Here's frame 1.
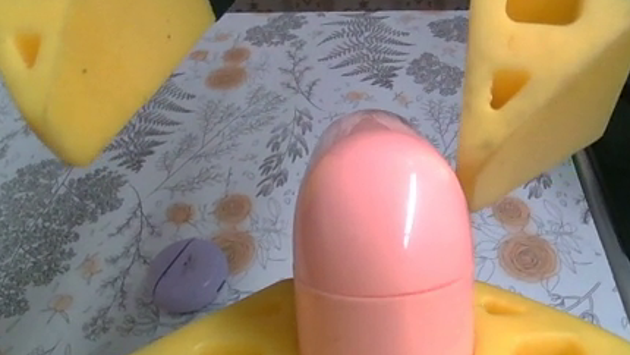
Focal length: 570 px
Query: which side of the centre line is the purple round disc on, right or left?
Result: Left
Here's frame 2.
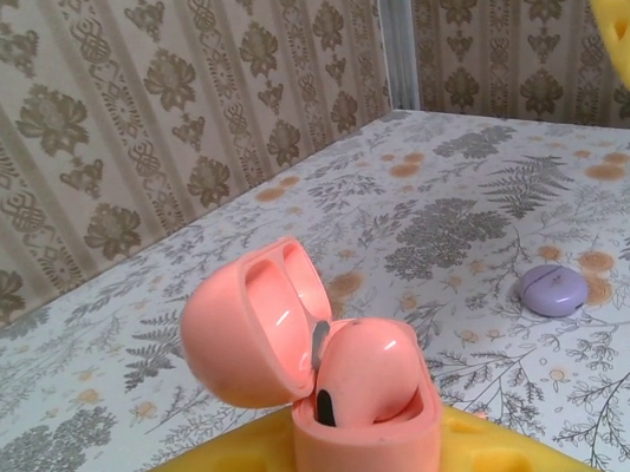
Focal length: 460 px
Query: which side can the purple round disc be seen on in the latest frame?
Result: Right
